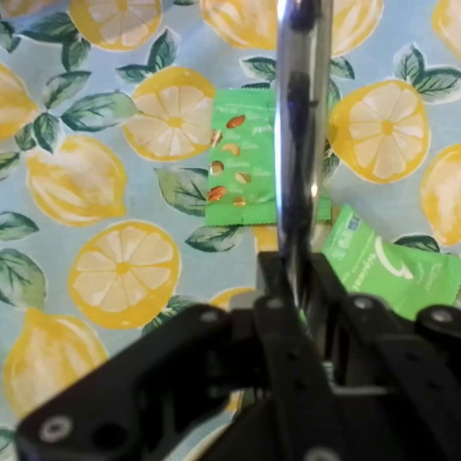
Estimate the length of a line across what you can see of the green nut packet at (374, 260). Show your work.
Actual span ≈ 9.0 cm
Edges: (327, 239), (455, 298)
Apparent span = √((455 − 327)² + (298 − 239)²) = 141 px
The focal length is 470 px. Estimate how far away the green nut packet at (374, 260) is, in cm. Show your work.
Distance = focal length × actual span / apparent span = 470 × 9.0 / 141 = 30.0 cm
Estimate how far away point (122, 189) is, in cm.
34.8
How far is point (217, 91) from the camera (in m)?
0.357
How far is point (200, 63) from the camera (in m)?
0.371
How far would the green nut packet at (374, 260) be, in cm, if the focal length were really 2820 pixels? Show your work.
Distance = focal length × actual span / apparent span = 2820 × 9.0 / 141 = 180.0 cm
